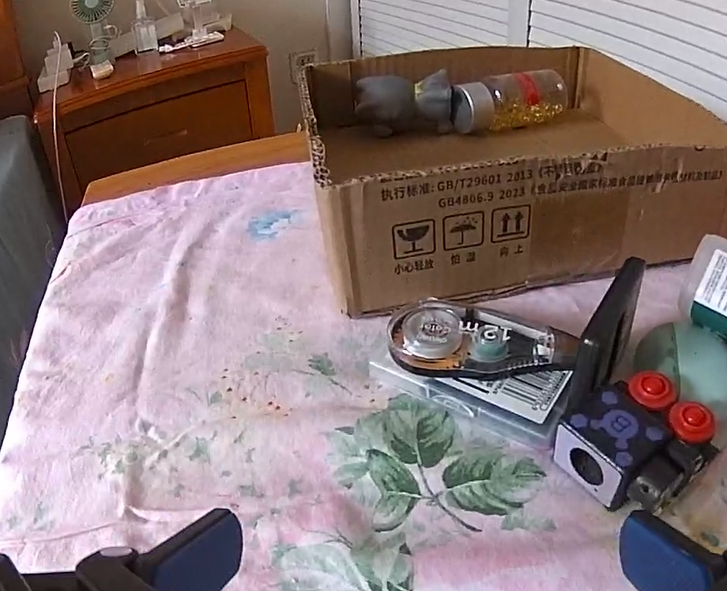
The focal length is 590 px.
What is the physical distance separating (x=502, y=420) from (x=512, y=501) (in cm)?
3.5

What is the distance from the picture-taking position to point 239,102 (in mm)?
1139

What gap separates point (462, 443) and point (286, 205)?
0.755 feet

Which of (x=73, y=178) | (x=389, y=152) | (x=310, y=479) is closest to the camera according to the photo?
(x=310, y=479)

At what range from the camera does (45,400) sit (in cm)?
27.4

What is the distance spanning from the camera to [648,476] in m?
0.184

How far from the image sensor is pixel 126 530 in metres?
0.211

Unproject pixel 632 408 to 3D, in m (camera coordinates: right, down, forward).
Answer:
(0.101, 0.041, 0.202)

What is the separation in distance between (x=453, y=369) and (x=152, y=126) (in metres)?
1.026

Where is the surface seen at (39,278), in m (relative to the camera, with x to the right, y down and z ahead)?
(-0.506, -0.042, 0.823)

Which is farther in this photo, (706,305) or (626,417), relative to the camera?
(706,305)

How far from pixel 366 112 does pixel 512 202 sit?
0.196 metres

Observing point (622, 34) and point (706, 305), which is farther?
point (622, 34)

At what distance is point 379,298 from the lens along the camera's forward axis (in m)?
0.292

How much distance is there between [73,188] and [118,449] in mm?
1002

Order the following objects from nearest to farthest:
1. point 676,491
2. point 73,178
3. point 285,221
point 676,491 < point 285,221 < point 73,178

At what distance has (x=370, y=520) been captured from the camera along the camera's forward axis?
208 millimetres

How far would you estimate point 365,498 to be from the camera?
21.7 centimetres

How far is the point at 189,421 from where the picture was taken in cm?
25.4

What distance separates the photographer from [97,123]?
3.369 ft

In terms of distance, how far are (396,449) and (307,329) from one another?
0.299ft

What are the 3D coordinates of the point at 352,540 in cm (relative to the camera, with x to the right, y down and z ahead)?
(-0.5, 8.8, 20.0)

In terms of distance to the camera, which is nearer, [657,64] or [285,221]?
[285,221]
